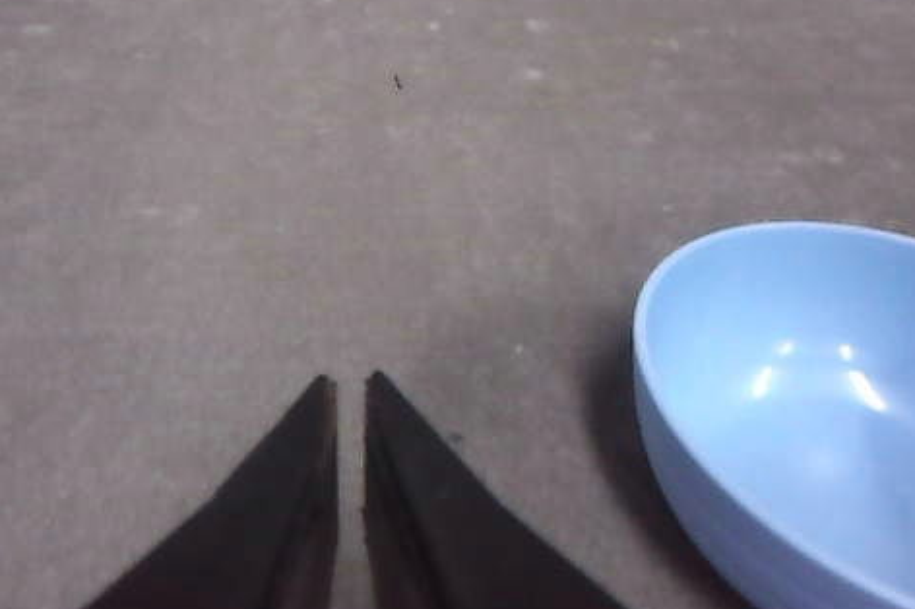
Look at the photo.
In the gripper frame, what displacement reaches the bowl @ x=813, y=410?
Right: 5.6 in, down: 3.5 in, forward: 5.0 in.

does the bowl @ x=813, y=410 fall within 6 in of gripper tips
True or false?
False.

